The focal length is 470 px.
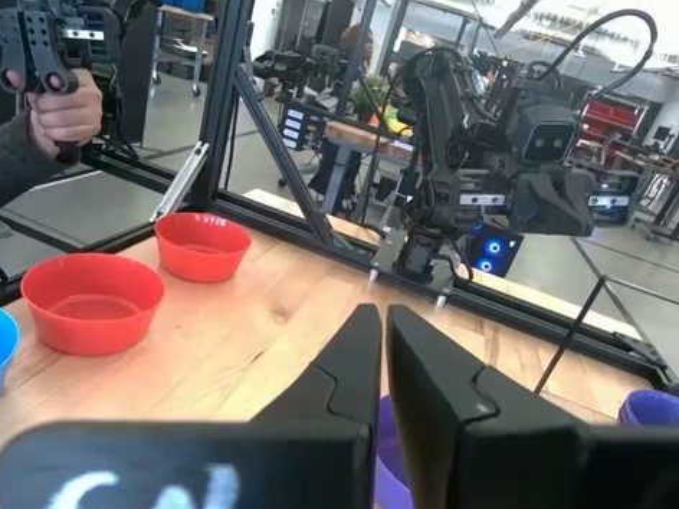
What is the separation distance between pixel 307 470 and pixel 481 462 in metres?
0.025

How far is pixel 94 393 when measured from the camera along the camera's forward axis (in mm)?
448

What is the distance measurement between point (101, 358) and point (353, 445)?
0.534 metres

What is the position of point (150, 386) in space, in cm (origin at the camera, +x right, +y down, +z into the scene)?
(-19.5, 13.6, 47.8)

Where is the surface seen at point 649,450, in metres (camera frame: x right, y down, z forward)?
(0.024, 0.015, 0.035)

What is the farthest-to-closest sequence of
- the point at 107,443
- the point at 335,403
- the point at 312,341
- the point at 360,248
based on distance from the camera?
the point at 360,248 > the point at 312,341 > the point at 335,403 > the point at 107,443

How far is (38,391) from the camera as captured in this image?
43.2 cm

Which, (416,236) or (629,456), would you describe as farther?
(416,236)

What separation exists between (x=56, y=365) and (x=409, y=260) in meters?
0.488

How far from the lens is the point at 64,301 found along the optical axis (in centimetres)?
55.3

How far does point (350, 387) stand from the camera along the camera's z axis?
66 mm

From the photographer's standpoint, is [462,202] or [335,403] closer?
[335,403]

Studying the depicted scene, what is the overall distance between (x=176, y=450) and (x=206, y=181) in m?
0.891

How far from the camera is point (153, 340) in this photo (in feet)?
1.797

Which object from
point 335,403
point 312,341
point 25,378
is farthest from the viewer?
point 312,341

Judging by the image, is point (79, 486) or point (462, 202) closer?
point (79, 486)

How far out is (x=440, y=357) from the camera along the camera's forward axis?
0.078 metres

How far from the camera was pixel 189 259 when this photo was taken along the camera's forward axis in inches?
26.41

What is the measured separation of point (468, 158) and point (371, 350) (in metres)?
0.522

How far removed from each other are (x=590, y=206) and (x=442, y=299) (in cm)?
35.5

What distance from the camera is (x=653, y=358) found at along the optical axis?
805 millimetres

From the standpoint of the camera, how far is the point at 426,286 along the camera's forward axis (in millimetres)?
799

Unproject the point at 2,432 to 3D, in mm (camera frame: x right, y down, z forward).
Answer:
(-281, 148, 382)
